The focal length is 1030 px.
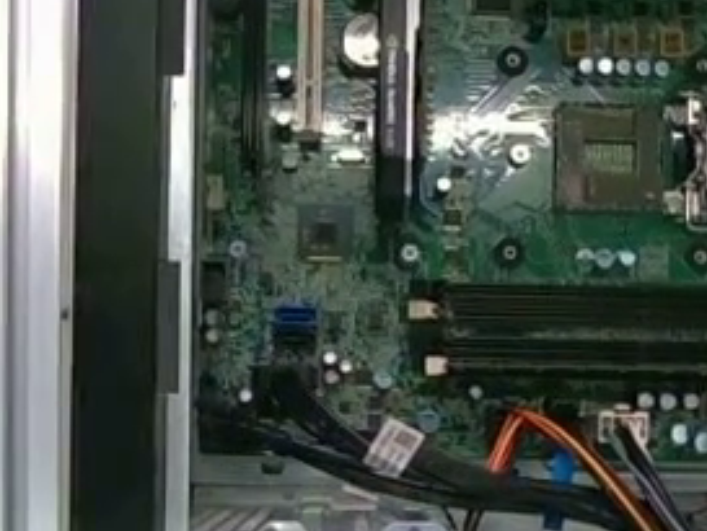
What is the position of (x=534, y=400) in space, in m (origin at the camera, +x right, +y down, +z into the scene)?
(0.069, 0.052, 0.389)

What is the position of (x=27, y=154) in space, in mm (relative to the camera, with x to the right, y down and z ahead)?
(-132, -44, 430)

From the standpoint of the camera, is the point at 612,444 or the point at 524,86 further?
the point at 524,86

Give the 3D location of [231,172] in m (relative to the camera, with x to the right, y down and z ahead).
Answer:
(-0.047, -0.035, 0.409)

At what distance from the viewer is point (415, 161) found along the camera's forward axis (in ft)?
1.194

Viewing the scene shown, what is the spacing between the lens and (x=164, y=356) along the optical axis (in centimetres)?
24.7

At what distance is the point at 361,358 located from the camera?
15.60 inches

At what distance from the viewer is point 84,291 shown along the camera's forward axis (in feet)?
0.798

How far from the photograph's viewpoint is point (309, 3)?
0.406 meters

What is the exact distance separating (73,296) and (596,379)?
0.715 ft

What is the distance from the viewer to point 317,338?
0.398 meters

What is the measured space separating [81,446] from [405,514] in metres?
0.135

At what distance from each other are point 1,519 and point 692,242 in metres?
0.297

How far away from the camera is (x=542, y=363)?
1.270 ft

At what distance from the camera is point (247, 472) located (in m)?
0.400

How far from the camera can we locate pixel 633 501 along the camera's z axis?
33.6 cm

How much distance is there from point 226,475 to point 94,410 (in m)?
0.169

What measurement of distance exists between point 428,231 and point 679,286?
0.100 meters

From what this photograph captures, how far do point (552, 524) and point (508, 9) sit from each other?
201 mm

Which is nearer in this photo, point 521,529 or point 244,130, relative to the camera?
point 521,529
